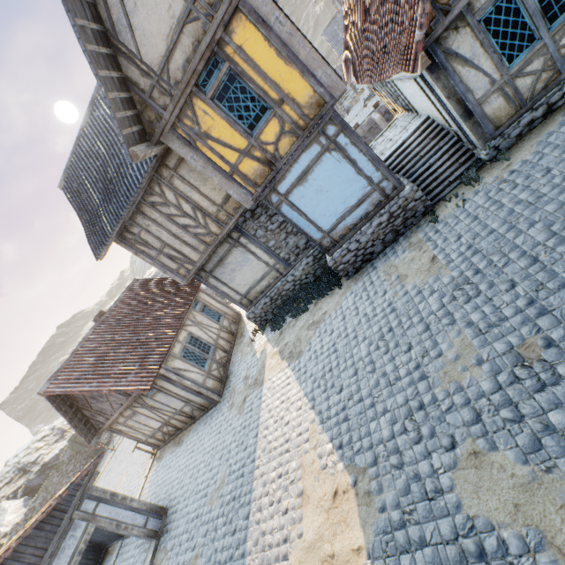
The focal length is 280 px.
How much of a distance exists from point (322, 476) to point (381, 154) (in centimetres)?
972

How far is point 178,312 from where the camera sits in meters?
13.9

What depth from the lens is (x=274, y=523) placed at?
627 cm

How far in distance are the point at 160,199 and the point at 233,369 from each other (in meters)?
7.92

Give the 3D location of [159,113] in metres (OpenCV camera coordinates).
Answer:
(-3.16, -4.33, 7.24)

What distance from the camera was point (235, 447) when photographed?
9266 millimetres

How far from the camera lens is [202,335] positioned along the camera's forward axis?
13828 millimetres

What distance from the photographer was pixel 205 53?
655 cm

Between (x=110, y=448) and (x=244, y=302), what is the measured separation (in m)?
20.1

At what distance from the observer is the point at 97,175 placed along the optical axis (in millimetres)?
10086

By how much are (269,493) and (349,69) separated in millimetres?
14673

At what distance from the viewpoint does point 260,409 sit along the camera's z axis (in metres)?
9.34

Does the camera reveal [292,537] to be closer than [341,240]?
Yes

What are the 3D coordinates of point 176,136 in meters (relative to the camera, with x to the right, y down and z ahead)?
(-2.85, -3.91, 7.56)

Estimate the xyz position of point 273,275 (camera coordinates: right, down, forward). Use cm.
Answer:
(-39, -28, 1177)

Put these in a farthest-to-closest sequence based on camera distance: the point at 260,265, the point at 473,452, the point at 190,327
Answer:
1. the point at 190,327
2. the point at 260,265
3. the point at 473,452

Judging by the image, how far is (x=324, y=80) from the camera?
682cm

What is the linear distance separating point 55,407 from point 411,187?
15099mm

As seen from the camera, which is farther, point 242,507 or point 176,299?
point 176,299

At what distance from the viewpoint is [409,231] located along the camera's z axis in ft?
27.7

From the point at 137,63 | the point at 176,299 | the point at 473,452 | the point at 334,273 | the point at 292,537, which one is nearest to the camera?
the point at 473,452

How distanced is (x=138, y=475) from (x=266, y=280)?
13017 millimetres
